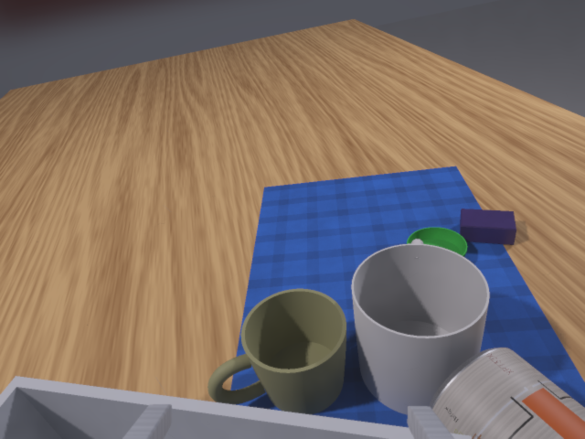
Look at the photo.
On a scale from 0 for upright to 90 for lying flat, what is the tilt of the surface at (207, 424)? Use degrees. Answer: 0 deg
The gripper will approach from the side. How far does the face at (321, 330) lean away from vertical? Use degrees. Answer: 7 deg
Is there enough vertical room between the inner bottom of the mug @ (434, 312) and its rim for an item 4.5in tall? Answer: no
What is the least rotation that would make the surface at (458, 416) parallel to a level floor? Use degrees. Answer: 50 deg
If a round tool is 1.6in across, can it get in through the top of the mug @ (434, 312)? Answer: yes
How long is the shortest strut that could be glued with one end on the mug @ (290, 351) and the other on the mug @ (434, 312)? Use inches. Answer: 0.2in
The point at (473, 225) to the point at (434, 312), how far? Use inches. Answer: 4.8in
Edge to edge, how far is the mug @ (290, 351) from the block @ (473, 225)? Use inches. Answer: 7.2in
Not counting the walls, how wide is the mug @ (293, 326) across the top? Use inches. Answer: 2.7in
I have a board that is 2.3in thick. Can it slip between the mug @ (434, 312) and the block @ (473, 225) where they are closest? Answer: yes
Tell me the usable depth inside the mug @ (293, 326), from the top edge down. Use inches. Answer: 2.1in
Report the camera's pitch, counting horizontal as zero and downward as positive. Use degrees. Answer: 35 deg
